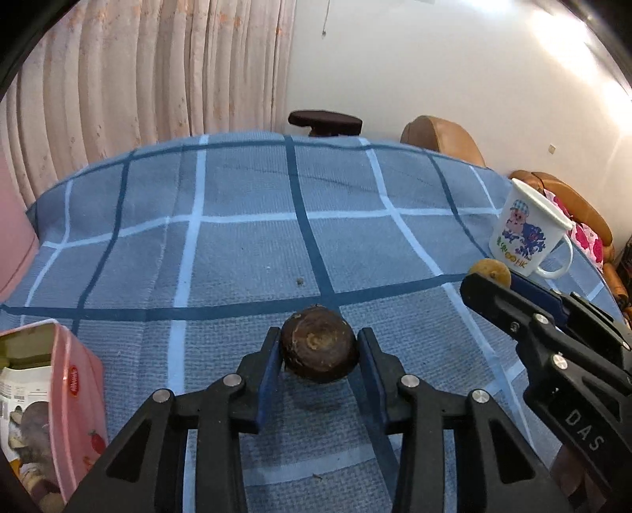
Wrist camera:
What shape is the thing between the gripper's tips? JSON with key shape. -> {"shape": "round"}
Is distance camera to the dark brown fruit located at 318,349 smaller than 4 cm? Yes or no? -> no
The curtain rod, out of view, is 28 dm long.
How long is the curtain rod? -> 28 dm
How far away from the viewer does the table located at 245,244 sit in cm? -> approximately 19.6 cm
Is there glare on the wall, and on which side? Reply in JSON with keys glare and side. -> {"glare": true, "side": "right"}
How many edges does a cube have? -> 12 edges
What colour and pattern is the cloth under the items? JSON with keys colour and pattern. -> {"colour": "blue", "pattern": "plaid"}
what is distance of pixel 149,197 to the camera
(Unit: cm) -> approximately 21.0 cm
